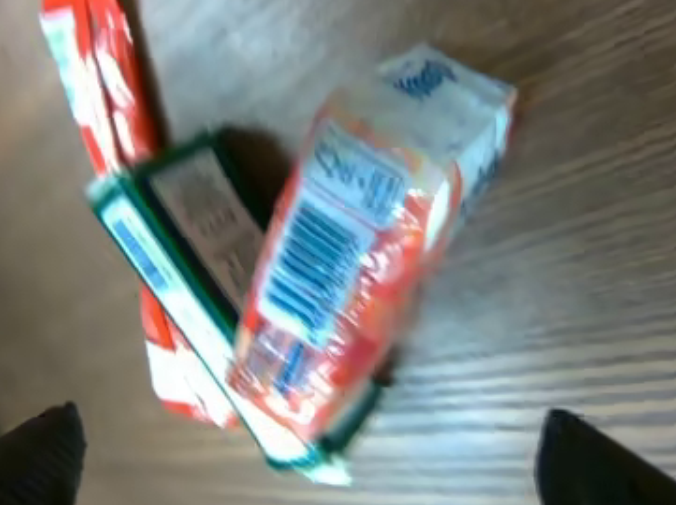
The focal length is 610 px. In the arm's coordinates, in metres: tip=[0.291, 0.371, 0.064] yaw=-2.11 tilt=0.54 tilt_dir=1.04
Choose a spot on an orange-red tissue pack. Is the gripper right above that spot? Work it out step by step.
Orange-red tissue pack: pixel (352, 244)
Going straight down, the gripper lands at: (382, 344)
Gap right in the picture ≈ -0.004 m
Gap up in the picture ≈ 0.023 m
Picture right, in the arm's axes = (cos(yaw), sin(yaw)) = (cos(-2.11), sin(-2.11)) = (-0.513, -0.858)
Picture up, in the arm's axes = (-sin(yaw), cos(yaw)) = (0.858, -0.513)
Move = gap right · picture right + gap up · picture up = -0.004 · (-0.513, -0.858) + 0.023 · (0.858, -0.513) = (0.022, -0.008) m
New position = tip + move = (0.291, 0.371) + (0.022, -0.008) = (0.313, 0.363) m
Length of the move = √(0.022² + (-0.008)²) = 0.023 m
Lined up (within 0.02 m)? 0.023 ≥ 0.02, so no
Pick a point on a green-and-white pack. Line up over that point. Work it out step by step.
Green-and-white pack: pixel (184, 253)
Going straight down, the gripper lands at: (382, 344)
Gap right in the picture ≈ -0.062 m
Gap up in the picture ≈ -0.004 m
Picture right, in the arm's axes = (cos(yaw), sin(yaw)) = (cos(-2.11), sin(-2.11)) = (-0.513, -0.858)
Picture up, in the arm's axes = (-sin(yaw), cos(yaw)) = (0.858, -0.513)
Move = gap right · picture right + gap up · picture up = -0.062 · (-0.513, -0.858) + (-0.004) · (0.858, -0.513) = (0.028, 0.055) m
New position = tip + move = (0.291, 0.371) + (0.028, 0.055) = (0.319, 0.426) m
Length of the move = √(0.028² + 0.055²) = 0.062 m
Lined up before the move (within 0.02 m)? 0.062 ≥ 0.02, so no
